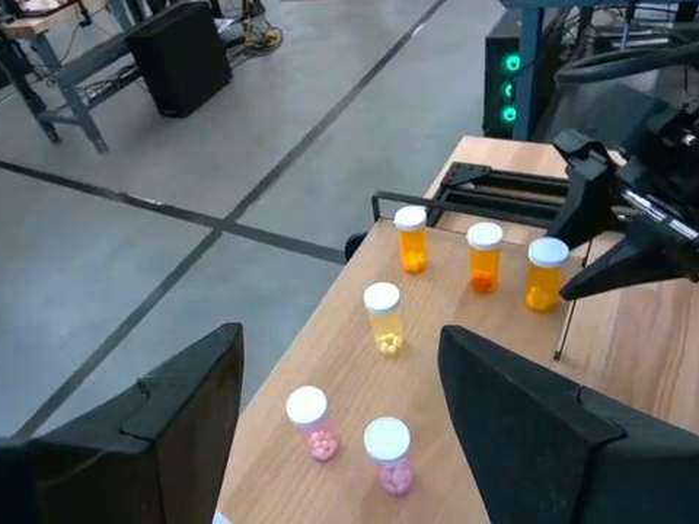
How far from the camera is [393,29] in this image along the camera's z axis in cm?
357.0

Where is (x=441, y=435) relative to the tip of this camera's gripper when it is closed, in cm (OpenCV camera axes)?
(6.3, 10.0, 22.0)

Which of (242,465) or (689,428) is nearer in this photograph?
(242,465)

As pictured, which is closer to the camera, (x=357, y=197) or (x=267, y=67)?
(x=357, y=197)

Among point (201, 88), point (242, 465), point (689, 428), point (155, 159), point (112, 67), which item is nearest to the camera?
point (242, 465)

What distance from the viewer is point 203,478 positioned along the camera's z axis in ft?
0.247

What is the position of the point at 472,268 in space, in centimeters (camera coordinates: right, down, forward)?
(10.3, 0.6, 41.0)

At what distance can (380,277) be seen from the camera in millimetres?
453

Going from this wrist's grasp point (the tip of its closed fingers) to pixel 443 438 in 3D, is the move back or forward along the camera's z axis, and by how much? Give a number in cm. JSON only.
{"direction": "forward", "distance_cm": 21.8}

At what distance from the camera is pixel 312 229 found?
2.087 meters

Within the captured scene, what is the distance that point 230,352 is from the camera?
0.088m

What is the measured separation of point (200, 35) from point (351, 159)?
1.553 meters

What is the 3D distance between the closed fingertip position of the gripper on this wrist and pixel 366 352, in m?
0.287

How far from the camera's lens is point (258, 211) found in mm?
2242

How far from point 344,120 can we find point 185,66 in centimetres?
118.6

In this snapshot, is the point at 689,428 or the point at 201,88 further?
the point at 201,88

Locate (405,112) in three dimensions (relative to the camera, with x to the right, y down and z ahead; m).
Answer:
(0.306, -0.829, 2.663)

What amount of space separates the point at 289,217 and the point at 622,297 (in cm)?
173.0

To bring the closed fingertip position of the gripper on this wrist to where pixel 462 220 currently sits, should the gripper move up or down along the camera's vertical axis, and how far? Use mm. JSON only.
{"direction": "up", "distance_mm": 79}

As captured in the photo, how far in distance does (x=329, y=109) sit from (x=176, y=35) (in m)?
1.113

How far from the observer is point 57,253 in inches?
88.72

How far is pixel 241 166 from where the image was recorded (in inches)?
101.28

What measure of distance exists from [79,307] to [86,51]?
1.999m

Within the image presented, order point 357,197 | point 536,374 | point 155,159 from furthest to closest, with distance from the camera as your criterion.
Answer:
point 155,159 > point 357,197 > point 536,374

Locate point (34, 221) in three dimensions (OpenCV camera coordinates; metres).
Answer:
(-1.796, -0.229, 2.524)

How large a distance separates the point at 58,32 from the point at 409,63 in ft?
7.627

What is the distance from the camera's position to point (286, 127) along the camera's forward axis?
9.169 ft
